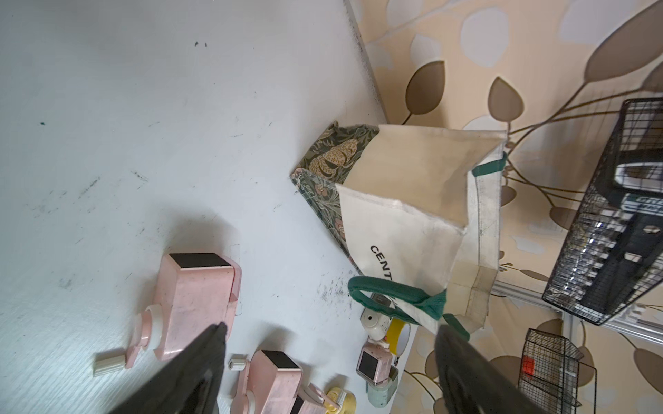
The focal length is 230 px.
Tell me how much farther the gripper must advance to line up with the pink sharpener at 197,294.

0.089 metres

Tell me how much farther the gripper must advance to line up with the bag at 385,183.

0.176 metres

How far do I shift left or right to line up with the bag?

right by 0.060 metres

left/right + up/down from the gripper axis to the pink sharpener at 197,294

left by 0.119 metres, down by 0.071 metres

